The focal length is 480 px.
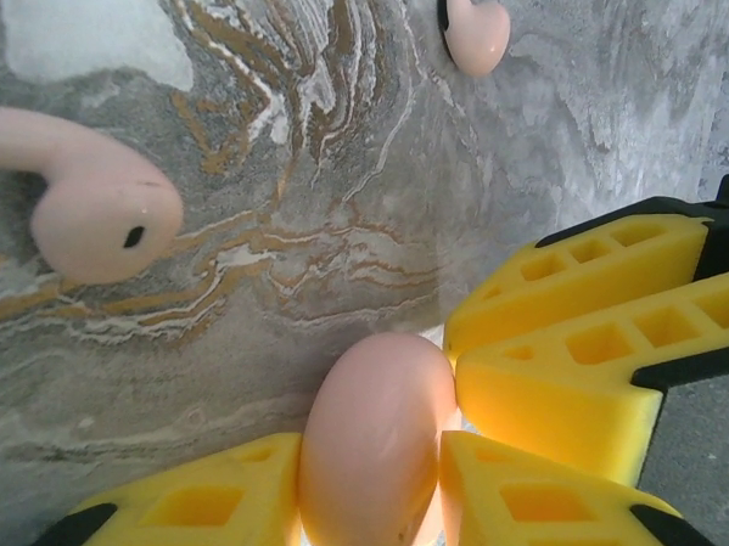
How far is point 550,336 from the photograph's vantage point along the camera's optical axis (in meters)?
0.09

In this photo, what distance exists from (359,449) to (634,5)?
0.24m

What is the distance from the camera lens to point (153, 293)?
0.07 metres

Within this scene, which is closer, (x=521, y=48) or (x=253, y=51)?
(x=253, y=51)

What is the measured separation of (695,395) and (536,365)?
0.080ft

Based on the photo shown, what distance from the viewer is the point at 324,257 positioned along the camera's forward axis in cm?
9.7

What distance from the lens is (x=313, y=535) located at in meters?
0.08

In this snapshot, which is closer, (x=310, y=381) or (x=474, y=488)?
(x=474, y=488)

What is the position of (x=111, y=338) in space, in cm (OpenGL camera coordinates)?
(-3.6, -0.9, -6.6)

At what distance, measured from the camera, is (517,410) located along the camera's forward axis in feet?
0.29

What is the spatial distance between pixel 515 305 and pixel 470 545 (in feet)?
0.18

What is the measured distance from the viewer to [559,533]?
0.06 m

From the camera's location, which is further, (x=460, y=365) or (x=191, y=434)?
(x=460, y=365)

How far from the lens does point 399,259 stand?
117 millimetres

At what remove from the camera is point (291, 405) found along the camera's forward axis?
0.10 m

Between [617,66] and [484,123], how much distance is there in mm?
129

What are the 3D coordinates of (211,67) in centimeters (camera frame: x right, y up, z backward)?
(-2.2, 3.0, -6.9)

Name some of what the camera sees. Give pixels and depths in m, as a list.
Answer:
- pink case (377, 399): 0.081 m
- earbuds (91, 209): 0.050 m
